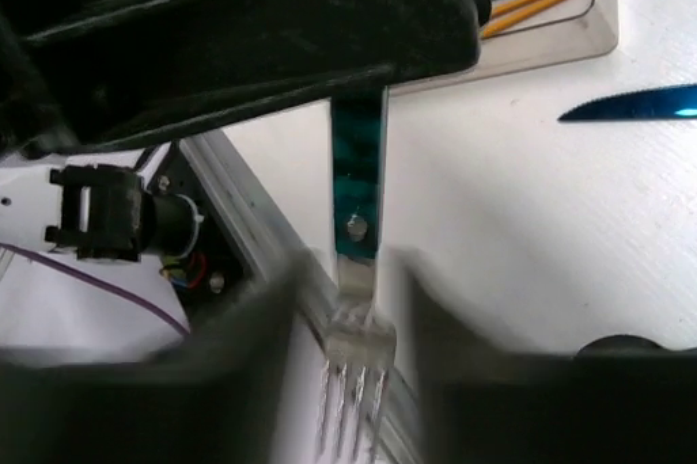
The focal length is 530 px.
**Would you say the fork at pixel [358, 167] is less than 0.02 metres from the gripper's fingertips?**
Nope

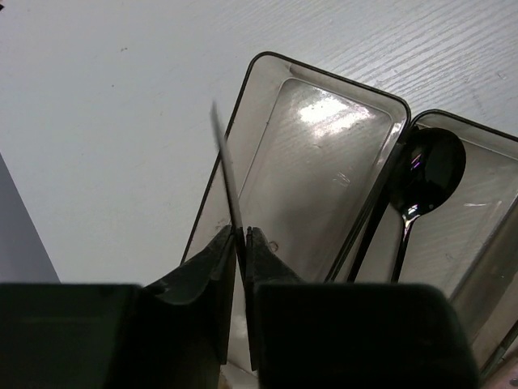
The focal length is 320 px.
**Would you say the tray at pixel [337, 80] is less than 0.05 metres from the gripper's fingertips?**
Nope

